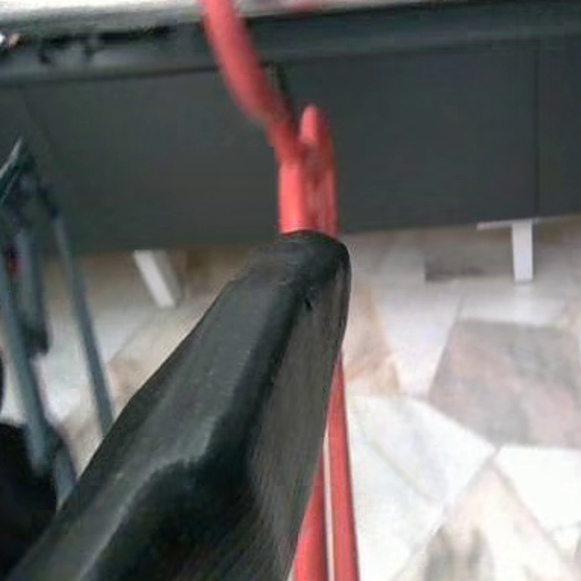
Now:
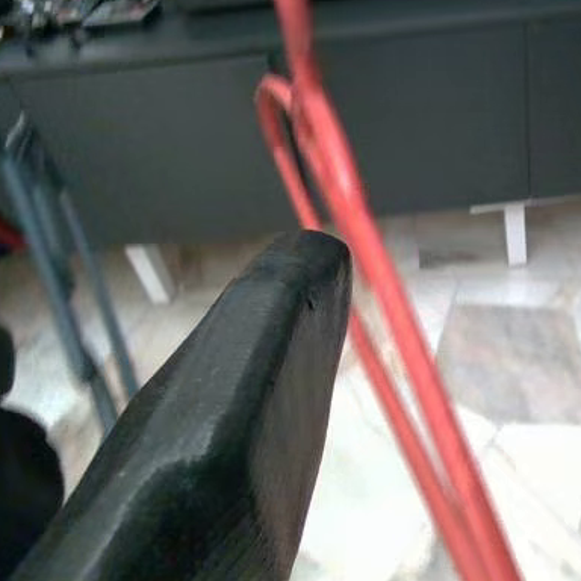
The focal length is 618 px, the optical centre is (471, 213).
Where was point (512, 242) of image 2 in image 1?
[518, 259]
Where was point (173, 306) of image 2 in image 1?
[178, 309]
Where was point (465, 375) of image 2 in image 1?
[465, 393]
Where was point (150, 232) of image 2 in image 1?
[151, 237]
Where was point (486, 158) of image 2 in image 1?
[494, 175]
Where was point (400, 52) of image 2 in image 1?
[409, 67]
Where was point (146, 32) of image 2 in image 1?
[160, 41]
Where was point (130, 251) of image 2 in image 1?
[138, 256]
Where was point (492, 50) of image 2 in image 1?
[503, 68]
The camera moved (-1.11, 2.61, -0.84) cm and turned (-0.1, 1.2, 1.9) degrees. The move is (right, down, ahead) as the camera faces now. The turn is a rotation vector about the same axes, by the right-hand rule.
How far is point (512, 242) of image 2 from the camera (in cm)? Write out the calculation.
Same point in image 1: (518, 259)
Lens distortion: small
With the camera's turn undone = (518, 259) rotated by (0.1, -1.2, -1.9) degrees = (506, 256)
Disparity in y = 256 - 242 = 14 px
Pixels from centre = 256 - 213 = 43 px
Depth = (focal length * move down - pixels from centre * move ahead) / disparity = (618 * 2.61 - 43 * (-0.84)) / 14 = (1612.98 - (-36.12)) / 14 = 1649.1 / 14 = 117.8 cm
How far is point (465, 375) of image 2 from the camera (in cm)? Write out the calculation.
Same point in image 1: (465, 393)
Lens distortion: small
With the camera's turn undone = (465, 393) rotated by (0.1, -1.2, -1.9) degrees = (458, 392)
Disparity in y = 392 - 375 = 17 px
Pixels from centre = 392 - 213 = 179 px
Depth = (focal length * move down - pixels from centre * move ahead) / disparity = (618 * 2.61 - 179 * (-0.84)) / 17 = (1612.98 - (-150.36)) / 17 = 1763.34 / 17 = 103.7 cm
